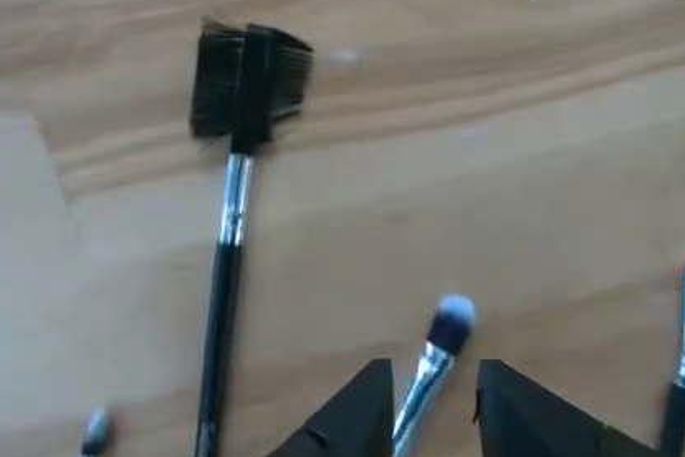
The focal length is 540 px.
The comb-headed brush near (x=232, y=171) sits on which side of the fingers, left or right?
Left
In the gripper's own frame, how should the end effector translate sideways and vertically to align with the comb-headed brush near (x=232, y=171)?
Left: 49 mm, up: 37 mm
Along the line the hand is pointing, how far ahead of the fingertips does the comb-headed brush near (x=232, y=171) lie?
About 34 mm
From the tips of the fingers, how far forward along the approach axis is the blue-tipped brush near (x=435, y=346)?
About 31 mm
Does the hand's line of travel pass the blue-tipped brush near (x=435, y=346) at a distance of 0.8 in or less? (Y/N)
Y
